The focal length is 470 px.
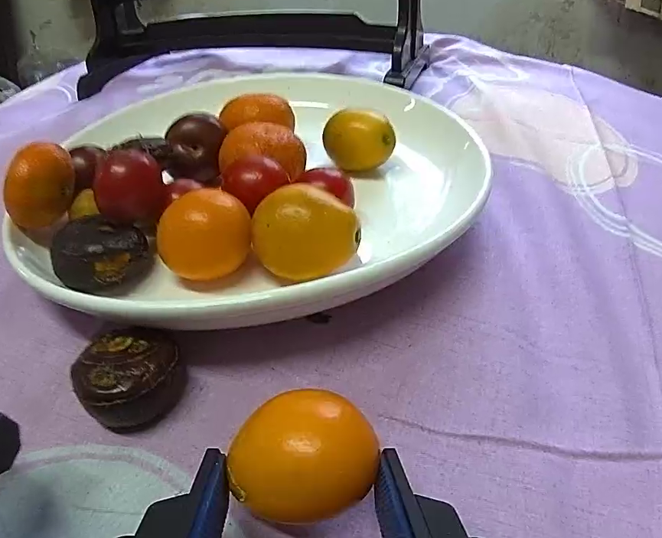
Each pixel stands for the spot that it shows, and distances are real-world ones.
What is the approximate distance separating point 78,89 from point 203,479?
0.511 meters

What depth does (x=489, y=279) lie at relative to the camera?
0.206 meters

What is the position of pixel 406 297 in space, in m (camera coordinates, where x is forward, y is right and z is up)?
(0.197, 0.032, -0.012)

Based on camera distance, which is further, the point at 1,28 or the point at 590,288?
the point at 1,28

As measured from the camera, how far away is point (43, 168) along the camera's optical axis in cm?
18.9

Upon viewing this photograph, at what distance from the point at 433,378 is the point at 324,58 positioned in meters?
0.384

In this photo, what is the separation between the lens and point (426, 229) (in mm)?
213

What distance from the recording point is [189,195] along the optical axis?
183mm

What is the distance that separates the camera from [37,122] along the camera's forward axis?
39.2 centimetres

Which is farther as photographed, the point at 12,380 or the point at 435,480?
the point at 12,380

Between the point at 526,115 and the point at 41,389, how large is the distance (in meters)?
0.368

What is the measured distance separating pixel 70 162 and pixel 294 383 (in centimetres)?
15.3

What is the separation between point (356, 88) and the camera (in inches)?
12.42

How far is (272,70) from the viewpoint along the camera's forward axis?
0.432 meters

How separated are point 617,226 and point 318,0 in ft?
3.175

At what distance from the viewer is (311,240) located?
17.4 centimetres

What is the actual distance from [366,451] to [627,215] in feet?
0.763

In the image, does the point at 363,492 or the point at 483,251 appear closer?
the point at 363,492

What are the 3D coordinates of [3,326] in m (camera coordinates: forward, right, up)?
(0.185, -0.156, -0.022)

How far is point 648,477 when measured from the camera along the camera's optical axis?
12.8cm

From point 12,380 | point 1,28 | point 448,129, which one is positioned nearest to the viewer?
point 12,380

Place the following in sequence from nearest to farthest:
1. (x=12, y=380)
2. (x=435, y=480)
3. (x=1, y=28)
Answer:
(x=435, y=480)
(x=12, y=380)
(x=1, y=28)

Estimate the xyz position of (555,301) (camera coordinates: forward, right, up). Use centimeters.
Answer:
(19.5, 10.1, -1.1)
